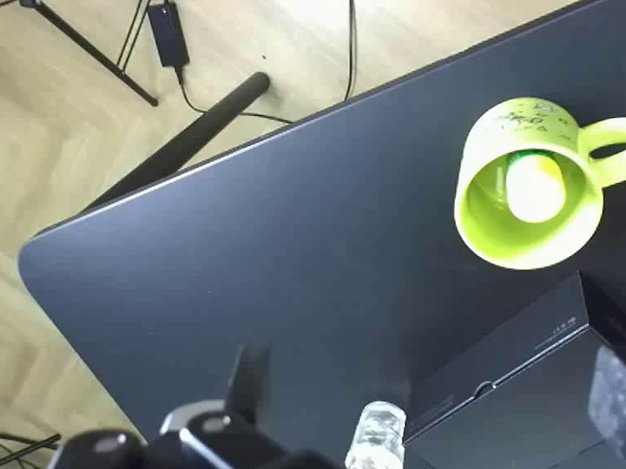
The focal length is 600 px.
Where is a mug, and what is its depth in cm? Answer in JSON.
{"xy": [521, 124], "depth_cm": 37.4}
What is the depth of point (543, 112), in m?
0.393
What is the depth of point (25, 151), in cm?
149.7
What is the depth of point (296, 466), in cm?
9.5
